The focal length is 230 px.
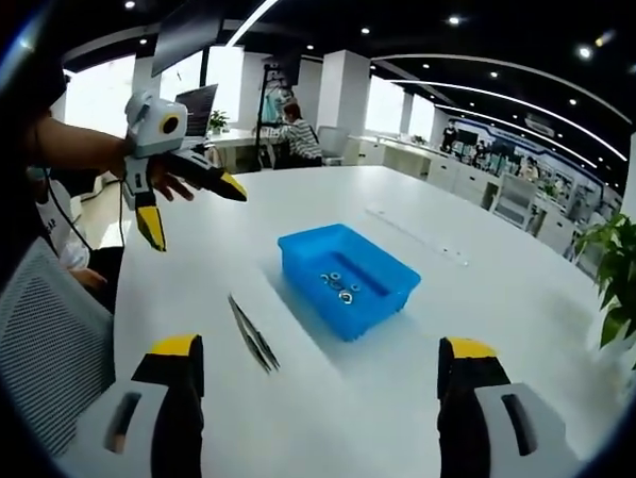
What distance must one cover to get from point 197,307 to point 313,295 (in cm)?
15.1

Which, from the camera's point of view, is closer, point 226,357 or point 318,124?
point 226,357

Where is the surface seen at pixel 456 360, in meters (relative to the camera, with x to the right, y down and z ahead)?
(0.060, 0.053, 0.074)

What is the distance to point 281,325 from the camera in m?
0.247

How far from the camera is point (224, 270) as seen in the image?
12.50 inches

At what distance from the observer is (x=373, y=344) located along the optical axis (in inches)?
9.15

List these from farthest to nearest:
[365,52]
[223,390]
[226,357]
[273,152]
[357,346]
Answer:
1. [365,52]
2. [273,152]
3. [357,346]
4. [226,357]
5. [223,390]

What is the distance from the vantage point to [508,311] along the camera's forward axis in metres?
0.270

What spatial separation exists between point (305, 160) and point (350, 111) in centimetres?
240.1

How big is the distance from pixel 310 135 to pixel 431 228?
6.444 feet

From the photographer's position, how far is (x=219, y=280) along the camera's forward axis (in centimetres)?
29.9

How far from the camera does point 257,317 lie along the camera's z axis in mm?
252

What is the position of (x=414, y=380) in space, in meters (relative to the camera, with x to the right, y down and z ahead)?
(0.101, 0.151, 0.188)

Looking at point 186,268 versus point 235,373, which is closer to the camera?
point 235,373

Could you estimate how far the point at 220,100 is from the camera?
326.6 cm

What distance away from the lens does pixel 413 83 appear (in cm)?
430.1

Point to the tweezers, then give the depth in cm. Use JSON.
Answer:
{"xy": [253, 335], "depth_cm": 22.8}

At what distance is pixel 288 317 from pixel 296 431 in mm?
139
